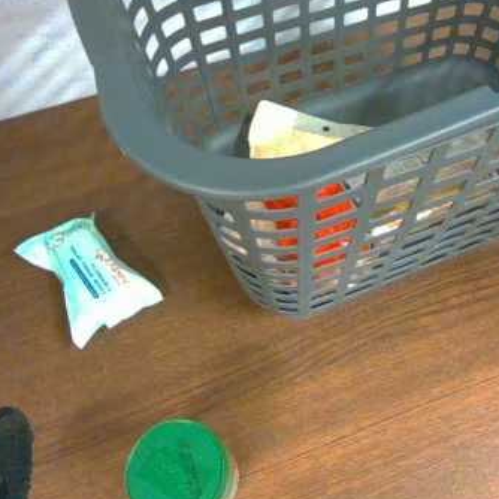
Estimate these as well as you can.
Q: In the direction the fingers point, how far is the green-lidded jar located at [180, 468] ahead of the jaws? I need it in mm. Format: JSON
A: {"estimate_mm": 155}
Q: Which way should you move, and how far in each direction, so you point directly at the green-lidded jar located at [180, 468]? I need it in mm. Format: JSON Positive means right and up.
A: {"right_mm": -77, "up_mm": -189}
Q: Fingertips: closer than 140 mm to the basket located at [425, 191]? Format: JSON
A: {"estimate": false}
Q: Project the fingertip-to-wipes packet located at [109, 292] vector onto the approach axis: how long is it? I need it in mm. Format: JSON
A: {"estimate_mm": 312}
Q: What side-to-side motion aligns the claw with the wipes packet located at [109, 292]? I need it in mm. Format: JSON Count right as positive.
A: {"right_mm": -171}
